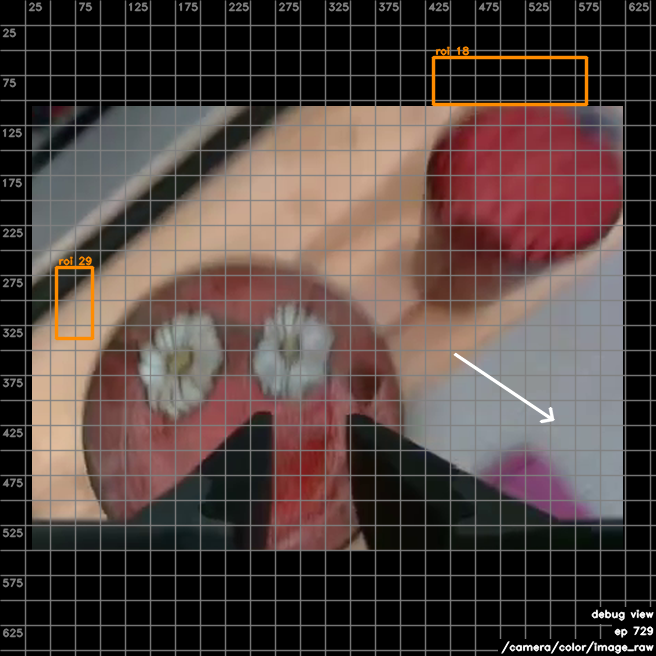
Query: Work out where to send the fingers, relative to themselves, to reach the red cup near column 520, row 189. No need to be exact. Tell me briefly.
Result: 105 mm to the right, 59 mm up and 126 mm forward, relative to the hand.
